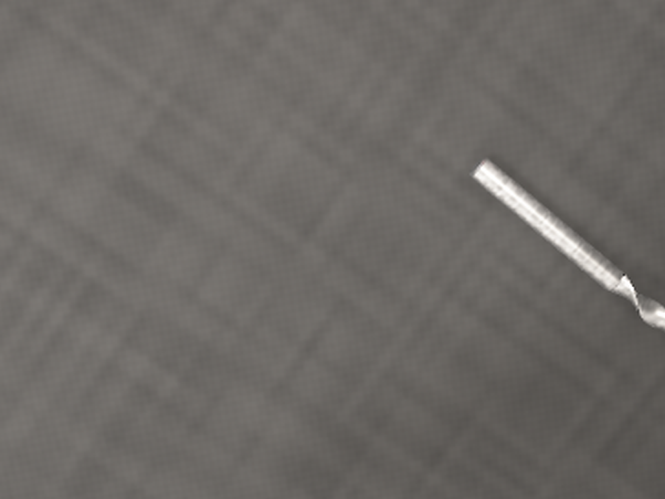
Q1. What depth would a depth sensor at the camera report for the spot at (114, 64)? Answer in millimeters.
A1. 123mm

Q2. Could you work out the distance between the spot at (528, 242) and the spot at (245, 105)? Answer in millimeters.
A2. 44mm

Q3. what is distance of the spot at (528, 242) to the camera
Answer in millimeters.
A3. 133mm

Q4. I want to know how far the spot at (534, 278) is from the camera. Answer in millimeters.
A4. 133mm

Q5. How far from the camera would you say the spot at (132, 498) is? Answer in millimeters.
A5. 129mm

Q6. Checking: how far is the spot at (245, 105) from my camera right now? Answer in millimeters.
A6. 126mm

